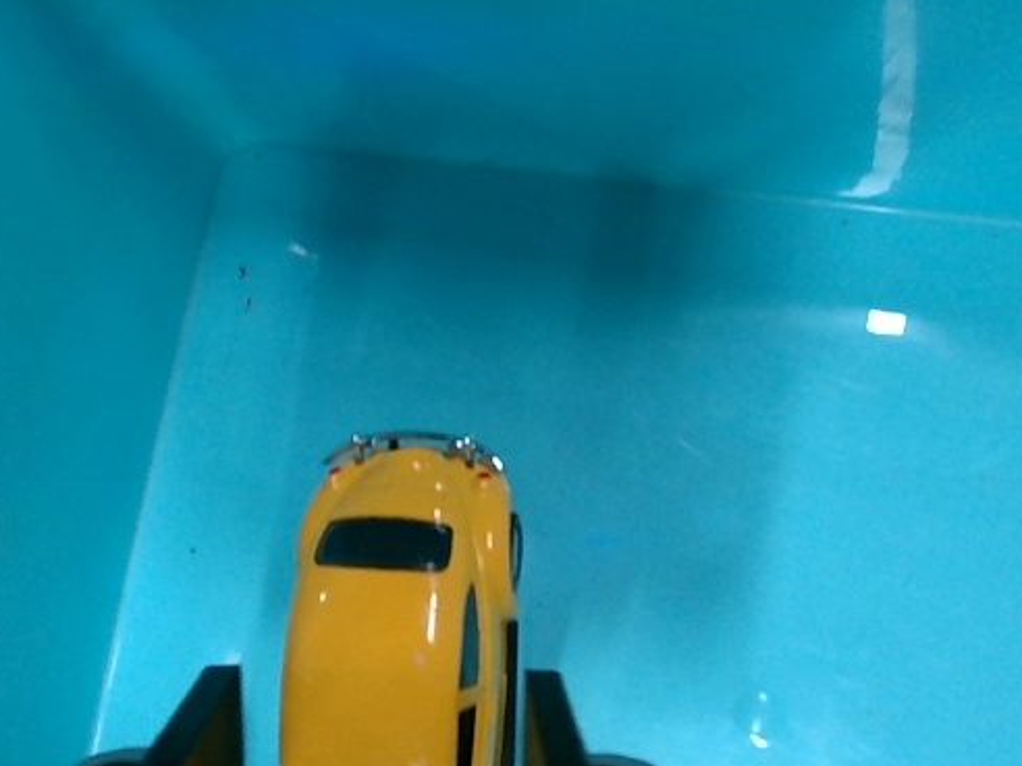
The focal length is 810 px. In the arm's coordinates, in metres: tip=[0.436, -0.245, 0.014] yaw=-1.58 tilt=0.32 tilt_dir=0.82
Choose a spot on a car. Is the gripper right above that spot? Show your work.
Car: at (391, 665)
Spot straight below the gripper: (386, 710)
Gap right in the image ≈ 0.009 m
Gap up in the image ≈ 0.014 m
Image right, in the arm's axes = (cos(yaw), sin(yaw)) = (cos(-1.58), sin(-1.58)) = (-0.009, -1.000)
Image up, in the arm's axes = (-sin(yaw), cos(yaw)) = (1.000, -0.009)
Move = gap right * image right + gap up * image up = 0.009 * (-0.009, -1.000) + 0.014 * (1.000, -0.009) = (0.014, -0.009) m
Target = tip + move = (0.436, -0.245) + (0.014, -0.009) = (0.450, -0.254) m
Length of the move = sqrt(0.014^2 + (-0.009)^2) = 0.017 m
Lined up (within 0.02 m)? 0.017 < 0.02, so yes
